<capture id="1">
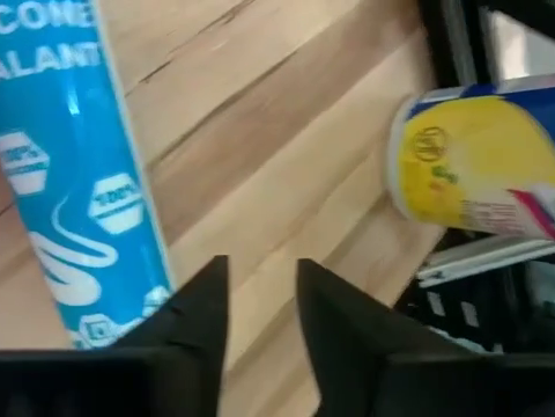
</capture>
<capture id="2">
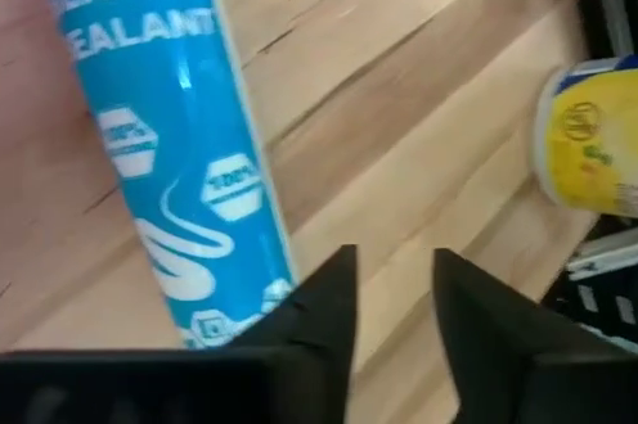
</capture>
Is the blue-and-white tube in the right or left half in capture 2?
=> Left
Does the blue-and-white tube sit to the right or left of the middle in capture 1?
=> Left
